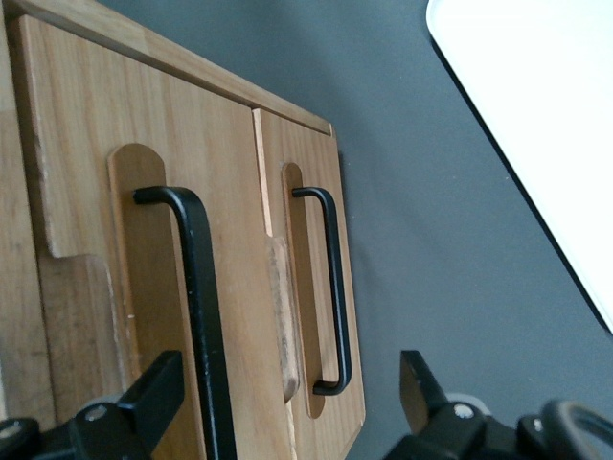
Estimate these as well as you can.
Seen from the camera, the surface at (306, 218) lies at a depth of 12.4 in.
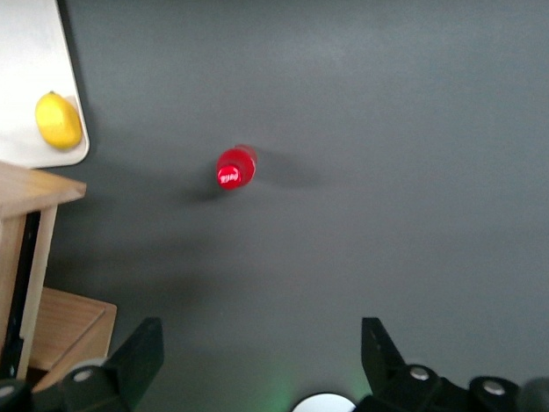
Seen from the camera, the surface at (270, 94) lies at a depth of 21.3 in.
